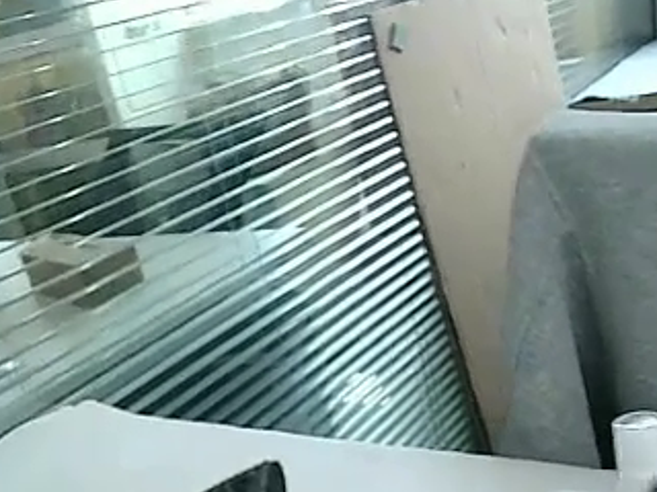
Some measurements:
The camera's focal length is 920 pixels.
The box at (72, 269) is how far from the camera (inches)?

Somewhere near 37.7 inches.

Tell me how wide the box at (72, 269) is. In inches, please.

About 2.7 inches, judging by the image.

